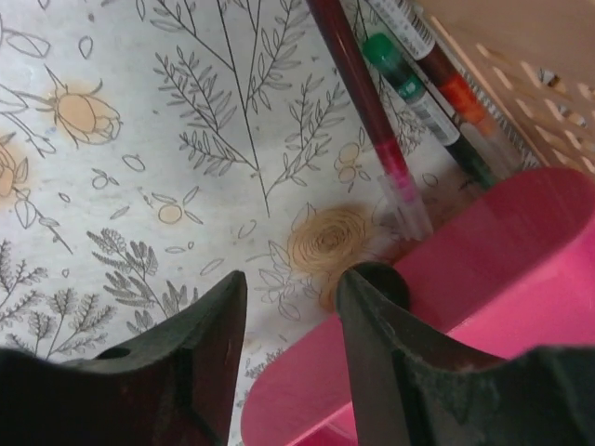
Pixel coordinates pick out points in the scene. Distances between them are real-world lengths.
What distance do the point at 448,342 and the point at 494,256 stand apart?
8.7cm

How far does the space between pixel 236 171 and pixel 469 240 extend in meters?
0.100

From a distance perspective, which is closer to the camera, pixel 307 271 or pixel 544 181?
pixel 544 181

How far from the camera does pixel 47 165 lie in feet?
0.435

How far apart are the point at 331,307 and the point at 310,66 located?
136 millimetres

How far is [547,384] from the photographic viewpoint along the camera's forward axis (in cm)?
3.2

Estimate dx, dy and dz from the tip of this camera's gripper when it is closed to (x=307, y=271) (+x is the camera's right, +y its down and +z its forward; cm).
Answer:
(0.7, 0.5, 5.6)

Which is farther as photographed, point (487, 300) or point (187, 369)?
point (487, 300)

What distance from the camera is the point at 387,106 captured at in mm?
162

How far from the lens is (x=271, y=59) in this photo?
136 millimetres

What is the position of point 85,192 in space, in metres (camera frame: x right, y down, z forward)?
(-0.076, -0.011, 0.142)

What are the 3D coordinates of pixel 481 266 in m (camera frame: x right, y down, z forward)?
(0.071, 0.017, 0.154)

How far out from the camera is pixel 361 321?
9.8cm

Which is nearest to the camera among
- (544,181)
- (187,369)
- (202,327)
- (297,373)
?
(187,369)

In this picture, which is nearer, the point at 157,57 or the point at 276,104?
the point at 157,57

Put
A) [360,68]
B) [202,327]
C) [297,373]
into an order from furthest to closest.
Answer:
[297,373] → [360,68] → [202,327]

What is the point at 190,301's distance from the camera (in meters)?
0.191

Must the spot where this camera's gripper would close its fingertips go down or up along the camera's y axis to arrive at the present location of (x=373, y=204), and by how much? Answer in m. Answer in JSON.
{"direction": "up", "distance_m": 0.029}

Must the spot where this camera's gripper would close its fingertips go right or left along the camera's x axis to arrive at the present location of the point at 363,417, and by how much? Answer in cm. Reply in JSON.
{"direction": "right", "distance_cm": 1.8}

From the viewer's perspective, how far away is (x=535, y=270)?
0.138 metres

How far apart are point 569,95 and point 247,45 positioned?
0.097 metres

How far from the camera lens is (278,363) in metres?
0.204

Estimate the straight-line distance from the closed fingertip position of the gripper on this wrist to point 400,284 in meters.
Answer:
0.045

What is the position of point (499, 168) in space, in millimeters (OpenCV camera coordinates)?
(96, -26, 191)

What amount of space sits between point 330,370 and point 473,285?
0.071 m

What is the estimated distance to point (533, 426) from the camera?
0.112 feet

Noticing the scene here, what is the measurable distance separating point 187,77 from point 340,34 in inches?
2.04
